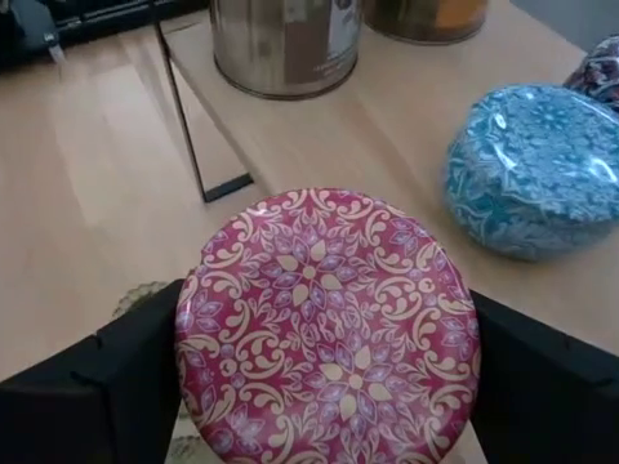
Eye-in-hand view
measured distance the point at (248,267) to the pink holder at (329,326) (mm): 20
